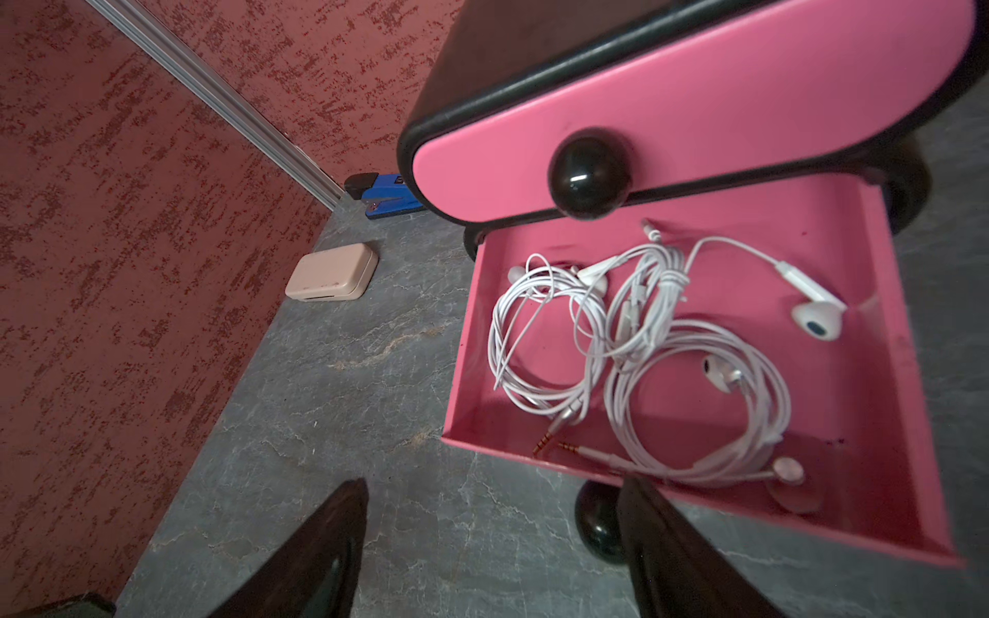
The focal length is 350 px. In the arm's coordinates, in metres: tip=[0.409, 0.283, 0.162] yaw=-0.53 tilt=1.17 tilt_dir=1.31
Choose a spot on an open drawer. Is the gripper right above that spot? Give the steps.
Open drawer: pixel (461, 374)
Where the gripper would land: (627, 540)
Error right in the image ≈ -0.051 m
Error up in the image ≈ 0.070 m
Image right, in the arm's axes = (cos(yaw), sin(yaw)) = (cos(-0.53), sin(-0.53)) = (0.863, -0.506)
Image up, in the arm's axes = (-sin(yaw), cos(yaw)) = (0.506, 0.863)
Move = error right × image right + error up × image up = -0.051 × (0.863, -0.506) + 0.070 × (0.506, 0.863) = (-0.009, 0.086) m
Target = tip + move = (0.409, 0.283) + (-0.009, 0.086) = (0.400, 0.369) m
Distance to move = √((-0.009)² + 0.086²) = 0.086 m
Lined up (within 0.02 m)? 0.086 ≥ 0.02, so no
